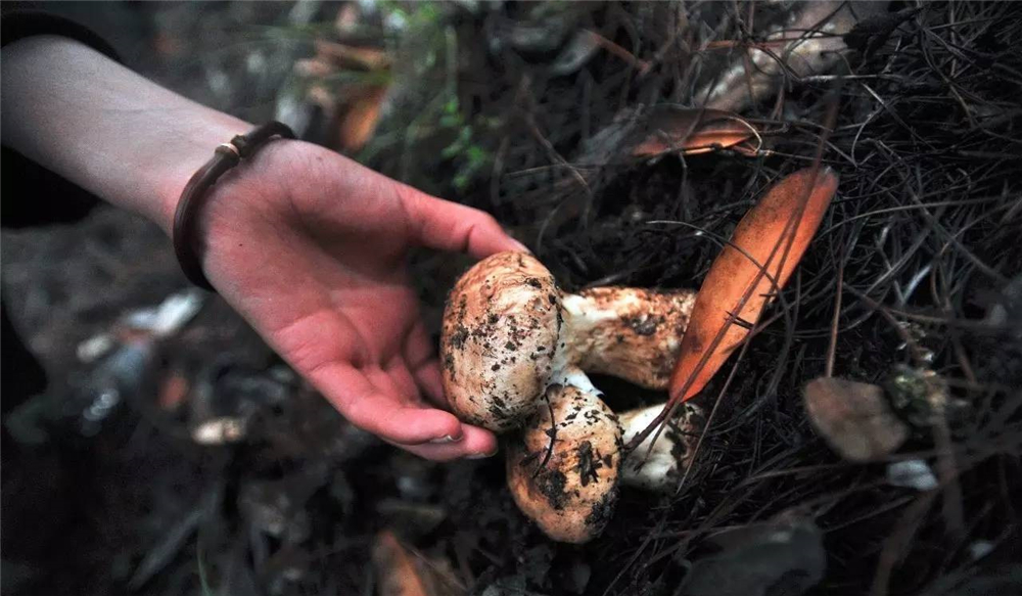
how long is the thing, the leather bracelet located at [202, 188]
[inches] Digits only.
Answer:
2.7
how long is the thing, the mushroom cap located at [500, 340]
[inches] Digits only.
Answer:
2.5
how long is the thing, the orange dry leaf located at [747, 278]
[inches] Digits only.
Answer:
4.8
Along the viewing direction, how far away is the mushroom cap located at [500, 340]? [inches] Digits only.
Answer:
9.6
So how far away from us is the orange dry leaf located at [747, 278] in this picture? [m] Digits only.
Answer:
0.253
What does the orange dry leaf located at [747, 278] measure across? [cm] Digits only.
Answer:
2.5
